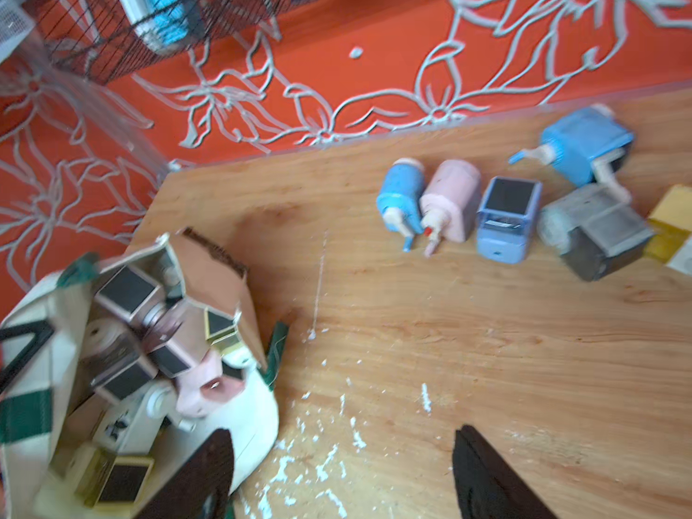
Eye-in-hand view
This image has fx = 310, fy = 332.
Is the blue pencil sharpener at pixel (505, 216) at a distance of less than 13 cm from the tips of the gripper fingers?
no
